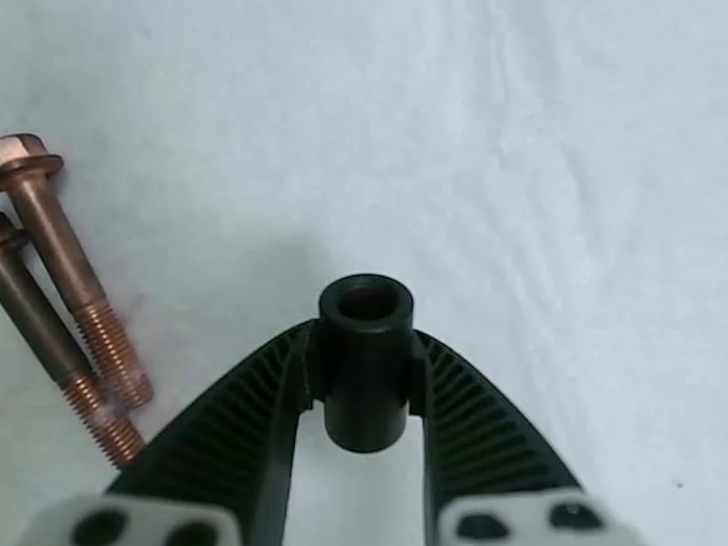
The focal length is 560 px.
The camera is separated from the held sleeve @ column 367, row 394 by 5 inches.
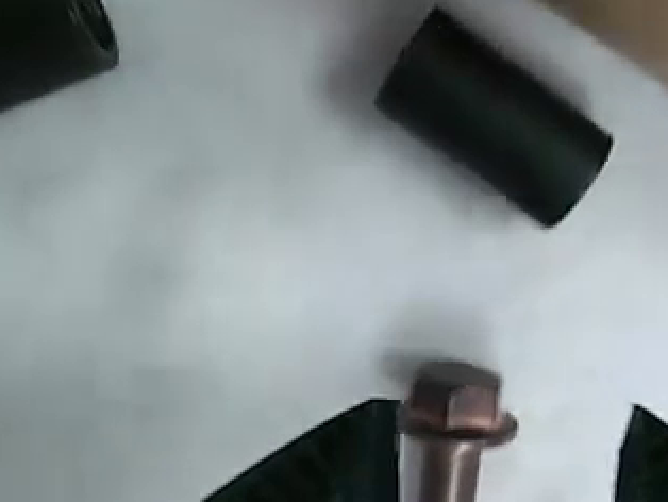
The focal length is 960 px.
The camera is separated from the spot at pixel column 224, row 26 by 6 inches.
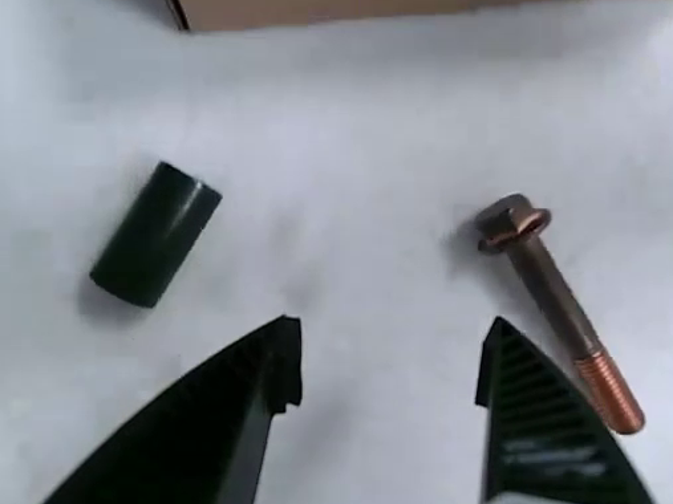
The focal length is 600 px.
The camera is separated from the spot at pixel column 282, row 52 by 7 inches.
